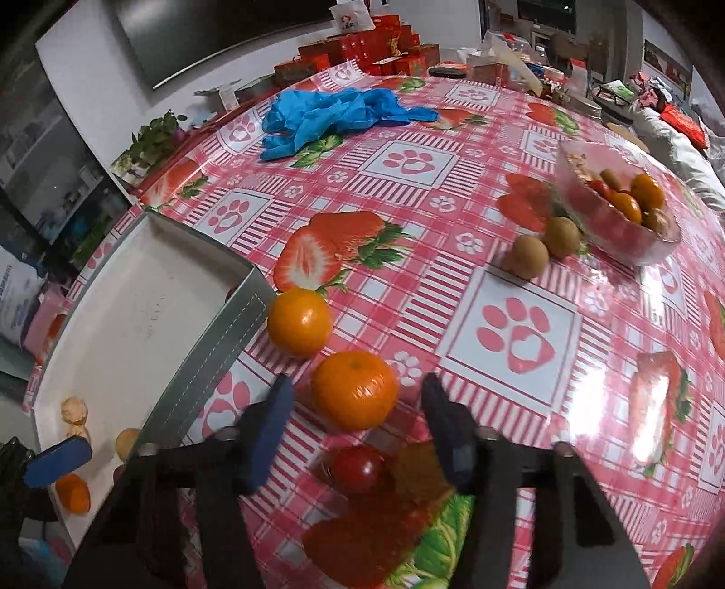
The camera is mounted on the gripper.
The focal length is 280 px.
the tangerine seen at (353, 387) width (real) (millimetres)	35
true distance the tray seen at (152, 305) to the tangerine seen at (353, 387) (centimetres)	19.4
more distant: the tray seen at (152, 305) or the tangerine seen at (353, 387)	tray
